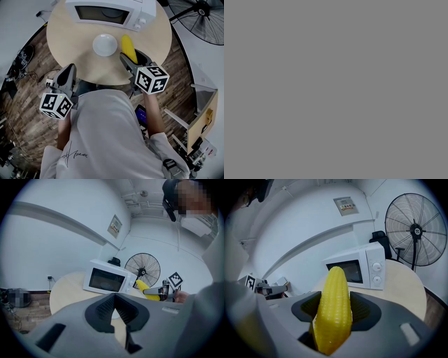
the point at (323, 308) distance to camera:
63 mm.
the point at (323, 270) distance to camera:
1389 mm.
the cob at (334, 308) distance to camera:
60 mm.
the point at (323, 305) distance to camera:
65 mm.
the point at (304, 241) distance to camera:
1041 mm.
the point at (341, 226) distance to camera:
955 mm.
the point at (342, 224) or the point at (365, 257) in front:
The point at (365, 257).
distance between the point at (341, 226) and the cob at (334, 308):
1287 mm.
